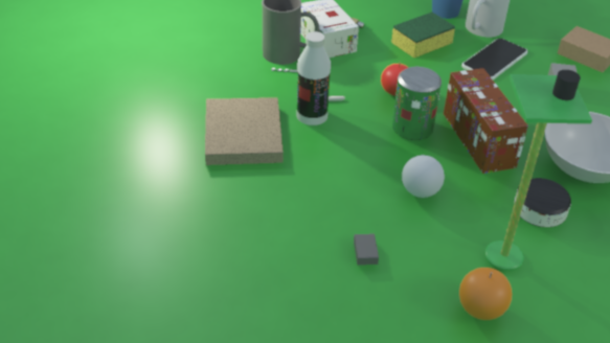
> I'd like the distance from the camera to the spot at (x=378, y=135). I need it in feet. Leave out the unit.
4.4
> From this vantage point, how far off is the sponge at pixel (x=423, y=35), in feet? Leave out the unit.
5.0
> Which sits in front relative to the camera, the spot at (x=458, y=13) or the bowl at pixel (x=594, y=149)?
bowl at pixel (x=594, y=149)
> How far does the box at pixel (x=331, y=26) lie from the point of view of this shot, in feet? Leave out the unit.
4.9
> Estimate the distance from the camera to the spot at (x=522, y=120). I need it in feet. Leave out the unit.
4.0
